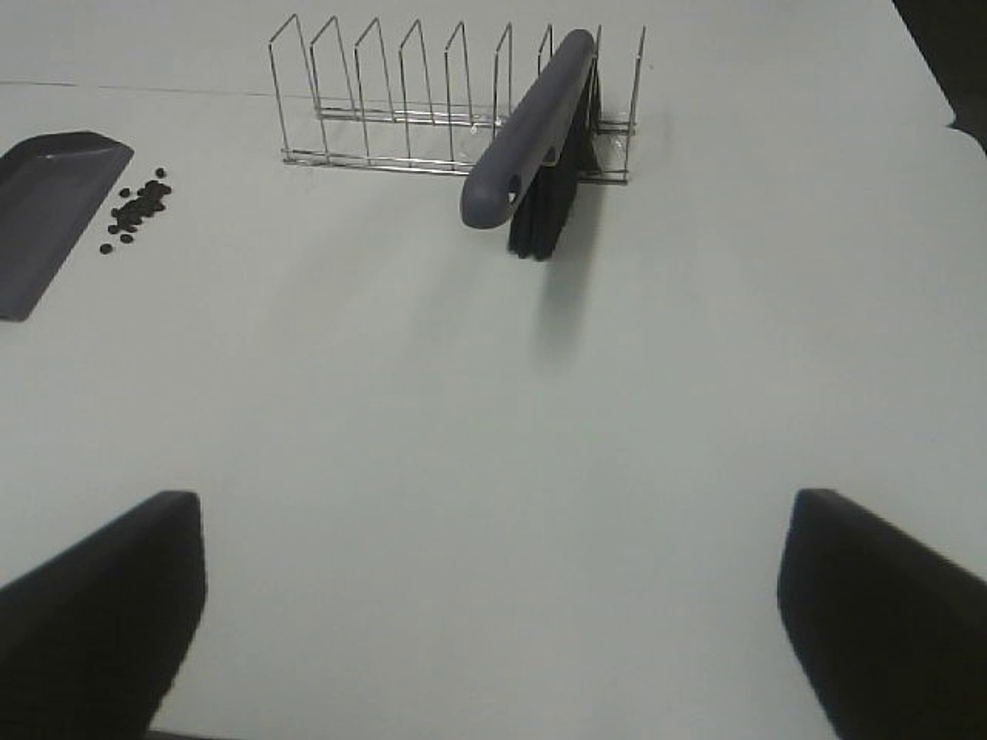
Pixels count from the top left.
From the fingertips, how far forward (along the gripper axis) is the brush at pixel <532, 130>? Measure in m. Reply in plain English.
Depth-wise, along the approach, the brush at pixel <532, 130> lies in front of the fingers by 0.384 m.
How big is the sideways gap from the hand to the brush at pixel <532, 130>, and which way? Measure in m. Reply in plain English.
To be in line with the brush at pixel <532, 130>, the fingertips should slide 0.032 m right.
